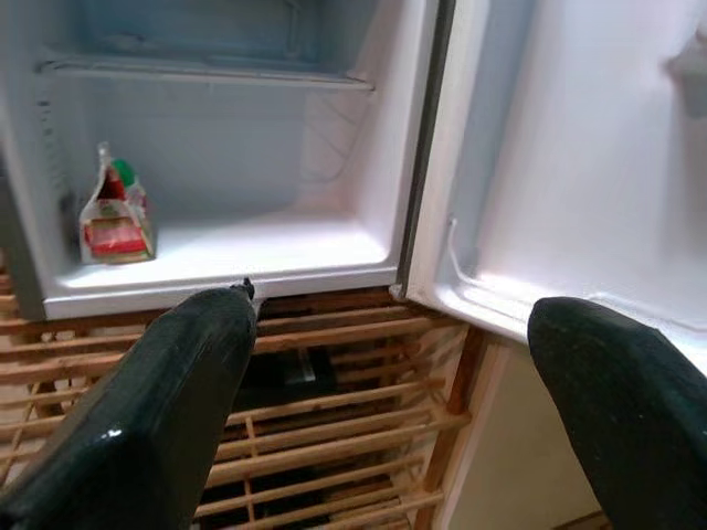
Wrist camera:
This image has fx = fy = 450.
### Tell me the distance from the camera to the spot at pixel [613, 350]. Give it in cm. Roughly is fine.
7 cm

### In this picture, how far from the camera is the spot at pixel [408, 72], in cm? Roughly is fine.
46 cm

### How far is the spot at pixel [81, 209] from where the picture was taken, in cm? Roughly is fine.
46 cm

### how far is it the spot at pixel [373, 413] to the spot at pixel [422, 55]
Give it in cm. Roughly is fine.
49 cm

